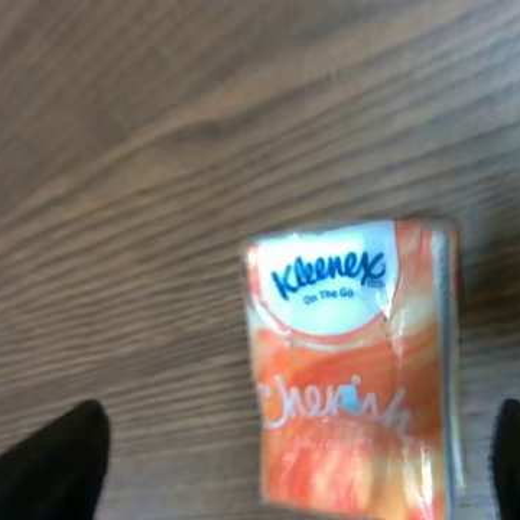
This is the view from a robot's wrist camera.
### After a 4cm push forward along its pointing axis, is the end effector still shy of the red packet near (353, 282)? Answer yes or no.
No

### Q: lateral offset of the red packet near (353, 282) from the end effector's fingertips.
Right 1.4cm

### To line the tool tip up with the red packet near (353, 282), do you move up or down in the image?
Up

